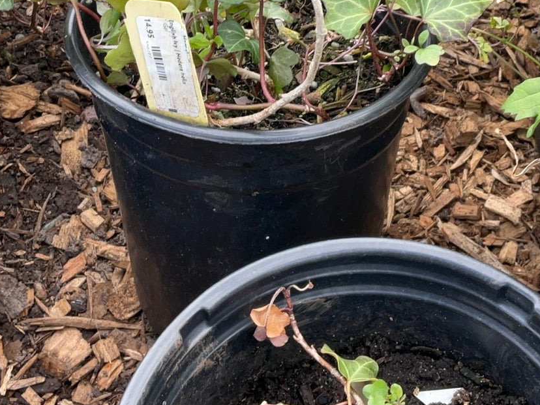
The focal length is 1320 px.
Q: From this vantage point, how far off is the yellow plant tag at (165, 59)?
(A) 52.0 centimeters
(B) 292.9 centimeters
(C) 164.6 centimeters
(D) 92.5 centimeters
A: D
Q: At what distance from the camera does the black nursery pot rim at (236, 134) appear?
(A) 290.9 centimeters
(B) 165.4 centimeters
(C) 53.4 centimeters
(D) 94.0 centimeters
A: D
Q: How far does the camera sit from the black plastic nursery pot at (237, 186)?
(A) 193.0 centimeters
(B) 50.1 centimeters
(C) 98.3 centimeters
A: C
